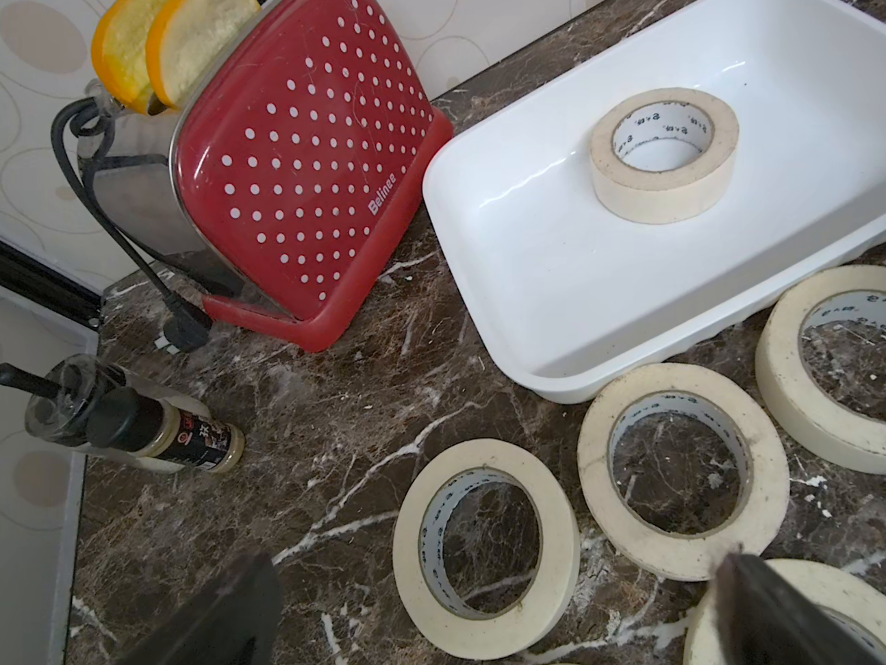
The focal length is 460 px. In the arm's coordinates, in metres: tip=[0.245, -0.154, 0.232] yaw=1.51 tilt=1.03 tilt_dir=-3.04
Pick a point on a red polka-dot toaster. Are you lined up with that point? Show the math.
Red polka-dot toaster: at (311, 132)
Where the gripper would land if lowered straight down: (595, 600)
Gap right in the picture ≈ -0.167 m
Gap up in the picture ≈ 0.284 m
Picture right, in the arm's axes = (cos(yaw), sin(yaw)) = (cos(1.51), sin(1.51)) = (0.061, 0.998)
Picture up, in the arm's axes = (-sin(yaw), cos(yaw)) = (-0.998, 0.061)
Move = gap right × picture right + gap up × picture up = -0.167 × (0.061, 0.998) + 0.284 × (-0.998, 0.061) = (-0.294, -0.149) m
Goal = tip + move = (0.245, -0.154) + (-0.294, -0.149) = (-0.049, -0.303) m
Length of the move = √((-0.294)² + (-0.149)²) = 0.330 m
Lined up (within 0.02 m)? 0.330 ≥ 0.02, so no
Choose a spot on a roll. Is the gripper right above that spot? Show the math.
Roll: at (868, 294)
Where the gripper would land if lowered straight down: (595, 600)
Gap right in the picture ≈ 0.188 m
Gap up in the picture ≈ 0.152 m
Picture right, in the arm's axes = (cos(yaw), sin(yaw)) = (cos(1.51), sin(1.51)) = (0.061, 0.998)
Picture up, in the arm's axes = (-sin(yaw), cos(yaw)) = (-0.998, 0.061)
Move = gap right × picture right + gap up × picture up = 0.188 × (0.061, 0.998) + 0.152 × (-0.998, 0.061) = (-0.140, 0.197) m
Goal = tip + move = (0.245, -0.154) + (-0.140, 0.197) = (0.105, 0.043) m
Length of the move = √((-0.140)² + 0.197²) = 0.242 m
Lined up (within 0.02 m)? 0.242 ≥ 0.02, so no
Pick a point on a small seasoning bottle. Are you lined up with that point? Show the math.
Small seasoning bottle: at (133, 423)
Where the gripper would land if lowered straight down: (595, 600)
Gap right in the picture ≈ -0.296 m
Gap up in the picture ≈ 0.100 m
Picture right, in the arm's axes = (cos(yaw), sin(yaw)) = (cos(1.51), sin(1.51)) = (0.061, 0.998)
Picture up, in the arm's axes = (-sin(yaw), cos(yaw)) = (-0.998, 0.061)
Move = gap right × picture right + gap up × picture up = -0.296 × (0.061, 0.998) + 0.100 × (-0.998, 0.061) = (-0.118, -0.289) m
Goal = tip + move = (0.245, -0.154) + (-0.118, -0.289) = (0.127, -0.443) m
Length of the move = √((-0.118)² + (-0.289)²) = 0.312 m
Lined up (within 0.02 m)? 0.312 ≥ 0.02, so no
